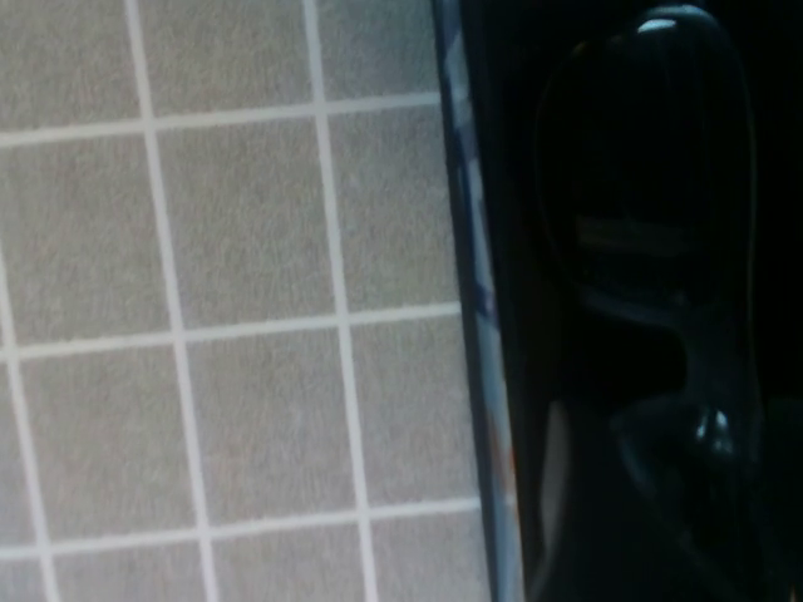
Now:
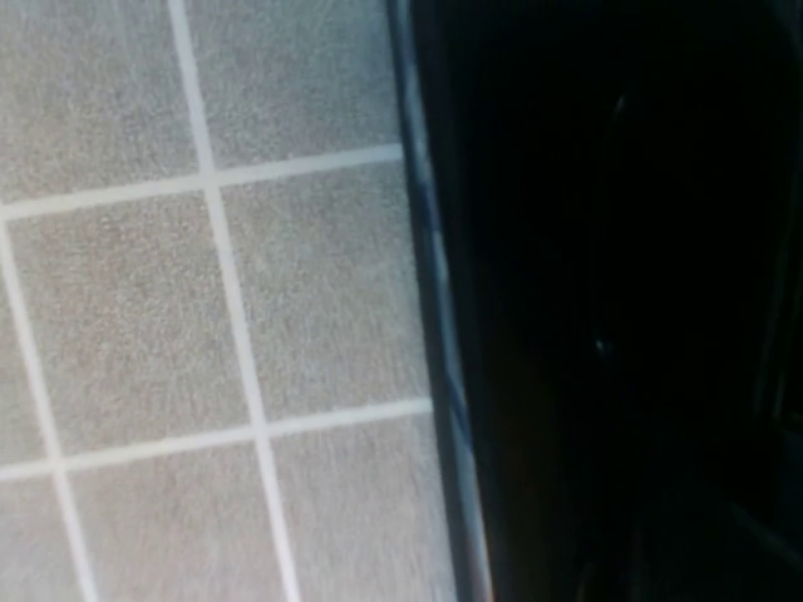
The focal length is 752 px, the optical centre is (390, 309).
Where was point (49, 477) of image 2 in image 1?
[171, 345]
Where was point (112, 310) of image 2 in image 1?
[233, 211]
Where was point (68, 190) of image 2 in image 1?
[207, 110]
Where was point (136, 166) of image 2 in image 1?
[263, 93]
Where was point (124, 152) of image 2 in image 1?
[254, 82]
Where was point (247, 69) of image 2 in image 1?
[358, 21]
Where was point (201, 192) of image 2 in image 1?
[313, 118]
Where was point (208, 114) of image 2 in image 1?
[324, 56]
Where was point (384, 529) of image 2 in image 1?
[438, 409]
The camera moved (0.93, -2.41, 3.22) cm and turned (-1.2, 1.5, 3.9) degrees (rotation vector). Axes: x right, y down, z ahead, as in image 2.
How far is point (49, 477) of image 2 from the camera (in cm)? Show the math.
Same point in image 1: (171, 345)
Lens distortion: small
With the camera's turn undone = (171, 345) rotated by (1.2, -1.5, -3.9) degrees = (152, 345)
Shift in y = 345 - 477 = -132 px
Pixels from centre = 345 - 309 = 36 px
Depth = (focal length × move down - pixels from centre × move ahead) / shift = (752 × (-2.41) - 36 × 3.22) / (-132) = (-1812.32 - 115.92) / (-132) = -1928.24 / (-132) = 14.6 cm
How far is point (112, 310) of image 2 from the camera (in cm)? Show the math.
Same point in image 1: (233, 211)
Lens distortion: small
With the camera's turn undone = (233, 211) rotated by (1.2, -1.5, -3.9) degrees = (205, 206)
Shift in y = 206 - 310 = -104 px
Pixels from centre = 206 - 309 = -103 px
Depth = (focal length × move down - pixels from centre × move ahead) / shift = (752 × (-2.41) - (-103) × 3.22) / (-104) = (-1812.32 - (-331.66)) / (-104) = -1480.66 / (-104) = 14.2 cm
